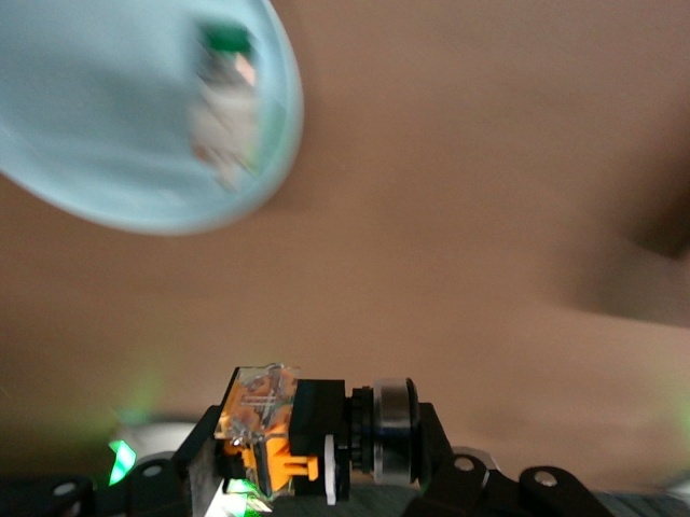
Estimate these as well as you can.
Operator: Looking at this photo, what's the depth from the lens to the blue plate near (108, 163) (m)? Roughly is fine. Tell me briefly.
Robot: It's about 0.26 metres away.
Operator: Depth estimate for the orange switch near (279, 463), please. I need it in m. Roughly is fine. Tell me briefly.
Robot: About 0.13 metres from the camera.
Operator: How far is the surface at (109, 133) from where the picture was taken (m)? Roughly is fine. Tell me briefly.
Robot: Approximately 0.24 metres.
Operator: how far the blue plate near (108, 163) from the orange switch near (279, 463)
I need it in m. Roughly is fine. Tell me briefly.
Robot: Estimated: 0.22 metres.
